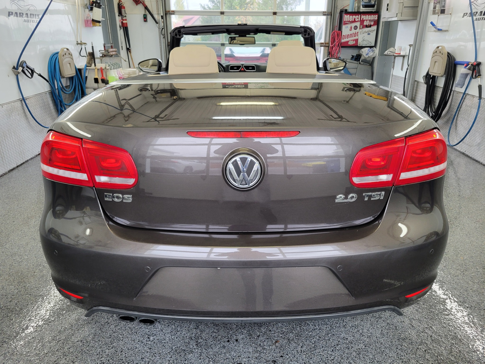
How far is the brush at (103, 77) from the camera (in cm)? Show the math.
Edge pixels: (100, 67), (105, 84)
Physical size across the line of sight ≈ 25.8 cm
Apparent size = sqrt((105 - 100)^2 + (84 - 67)^2) = 18 px
Focal length ≈ 360 px
Distance = focal length * physical size / apparent size = 360 * 25.8 / 18 = 516.0 cm
